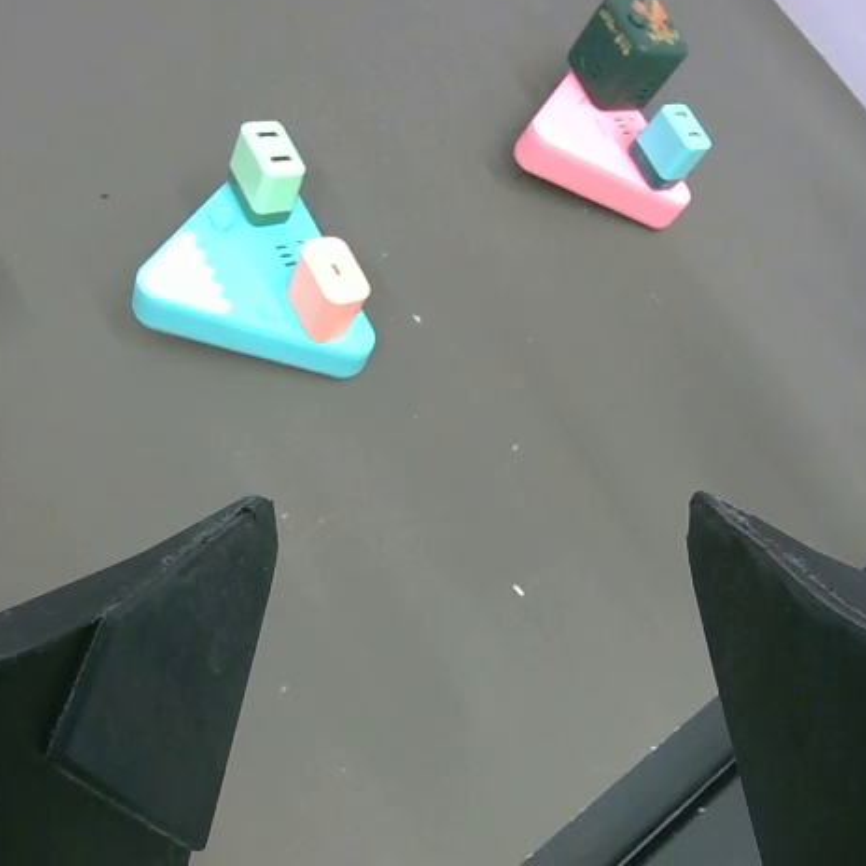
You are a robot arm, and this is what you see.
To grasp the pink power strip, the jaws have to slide right.
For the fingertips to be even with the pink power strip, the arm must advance 0.401 meters.
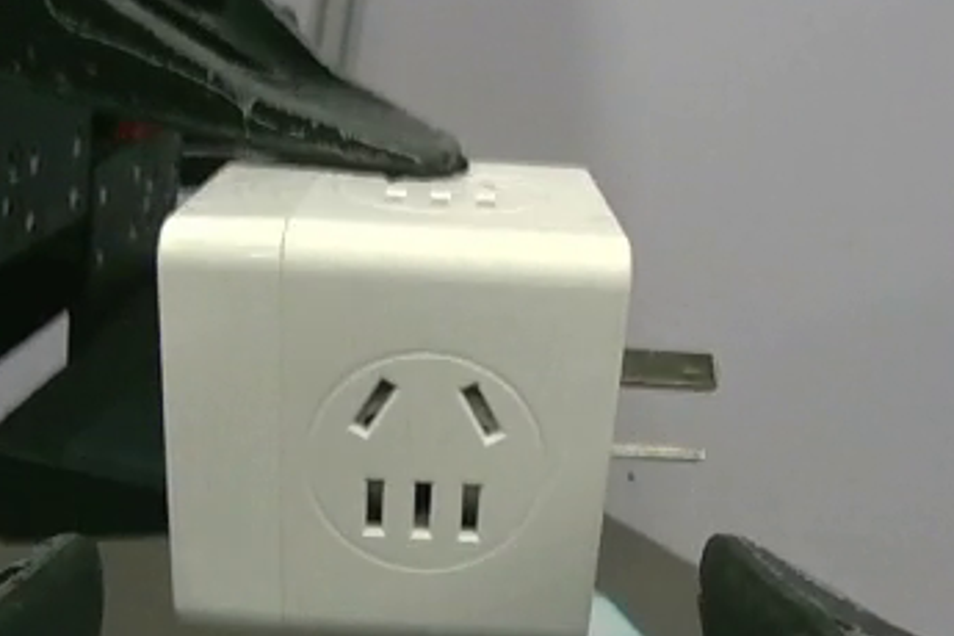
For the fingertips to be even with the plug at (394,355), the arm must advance 0.013 meters.
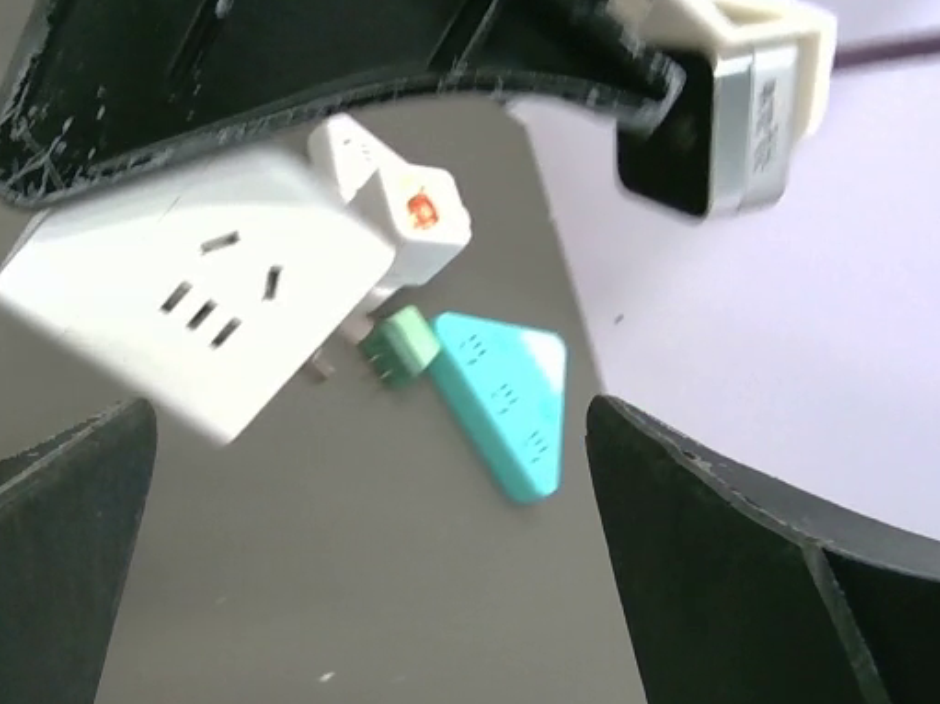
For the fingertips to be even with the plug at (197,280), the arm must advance 0.019 meters.
